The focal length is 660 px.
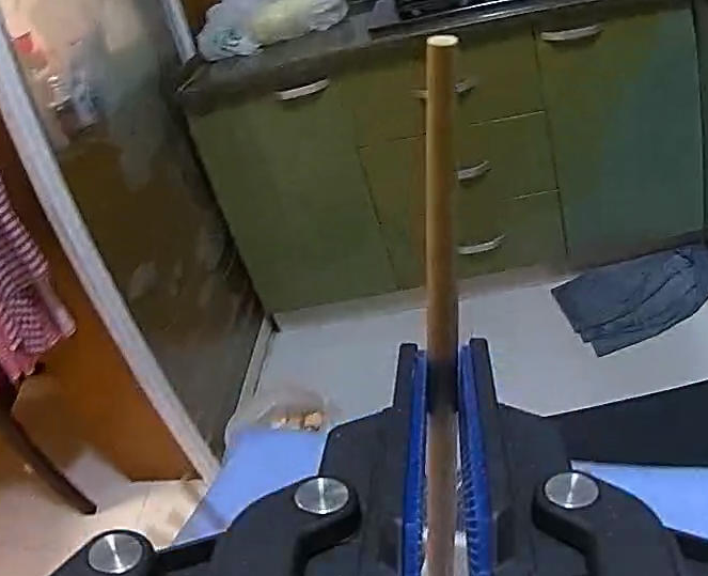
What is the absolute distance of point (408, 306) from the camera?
191.4 centimetres

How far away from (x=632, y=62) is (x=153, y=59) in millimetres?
1173

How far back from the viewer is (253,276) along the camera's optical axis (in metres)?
1.88

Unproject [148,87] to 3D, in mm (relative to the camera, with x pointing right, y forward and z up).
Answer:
(-502, 1477, 466)

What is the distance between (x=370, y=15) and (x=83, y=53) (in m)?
0.76

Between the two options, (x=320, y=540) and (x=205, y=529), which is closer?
(x=320, y=540)

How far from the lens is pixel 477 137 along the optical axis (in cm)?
154.6

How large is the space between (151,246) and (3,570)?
0.99 metres

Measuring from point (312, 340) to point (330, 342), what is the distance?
60 millimetres

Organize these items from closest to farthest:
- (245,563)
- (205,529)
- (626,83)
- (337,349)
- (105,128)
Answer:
(245,563)
(205,529)
(105,128)
(626,83)
(337,349)

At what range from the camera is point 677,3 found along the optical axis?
128.2 cm

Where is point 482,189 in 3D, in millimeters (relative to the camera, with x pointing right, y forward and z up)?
(324, 1637, 248)

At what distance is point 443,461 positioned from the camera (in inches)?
4.92

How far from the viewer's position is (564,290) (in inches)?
69.62

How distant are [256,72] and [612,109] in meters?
0.87

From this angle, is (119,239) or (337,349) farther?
(337,349)

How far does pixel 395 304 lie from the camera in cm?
191.8

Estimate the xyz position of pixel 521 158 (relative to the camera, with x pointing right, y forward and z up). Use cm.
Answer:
(41.4, 157.3, 31.8)

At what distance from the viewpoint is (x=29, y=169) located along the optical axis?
1.04m

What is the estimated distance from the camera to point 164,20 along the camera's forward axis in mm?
1600

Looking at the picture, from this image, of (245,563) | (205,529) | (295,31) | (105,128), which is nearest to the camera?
(245,563)

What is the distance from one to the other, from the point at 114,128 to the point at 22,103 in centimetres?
34.3

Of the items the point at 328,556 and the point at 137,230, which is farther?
the point at 137,230
